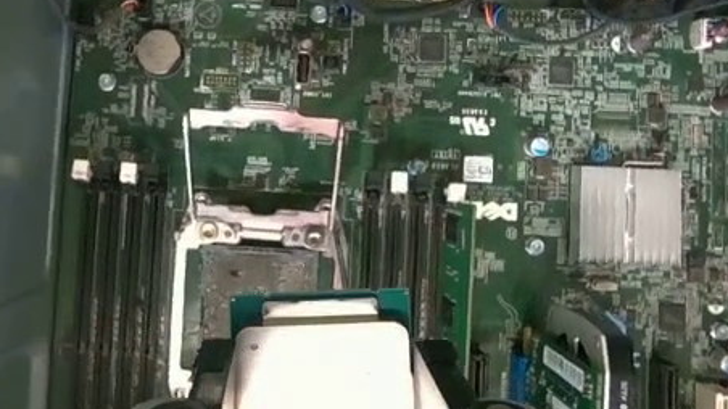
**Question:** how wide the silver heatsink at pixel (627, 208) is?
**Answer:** roughly 46 mm

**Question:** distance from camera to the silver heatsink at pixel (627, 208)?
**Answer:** Somewhere near 271 mm.

